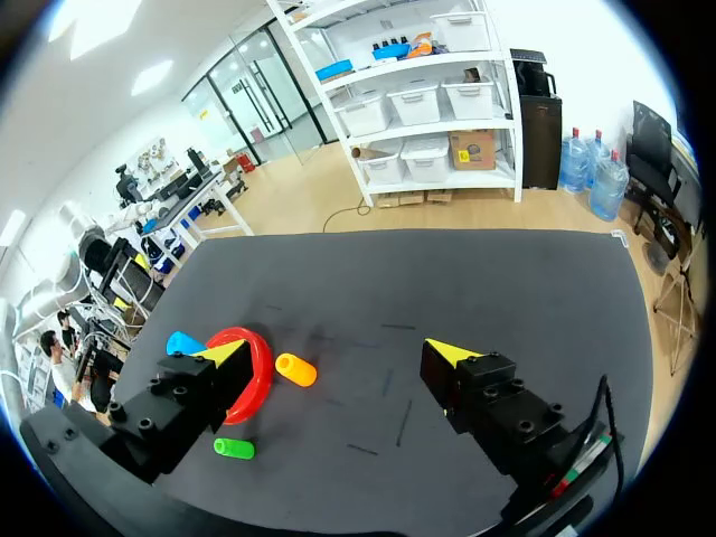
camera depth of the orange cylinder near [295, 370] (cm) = 25.5
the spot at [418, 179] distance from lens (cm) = 140.7
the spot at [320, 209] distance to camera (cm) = 200.1
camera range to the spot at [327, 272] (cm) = 41.2
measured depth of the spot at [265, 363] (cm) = 30.8
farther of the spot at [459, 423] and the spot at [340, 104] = spot at [340, 104]
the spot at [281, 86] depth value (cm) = 298.5
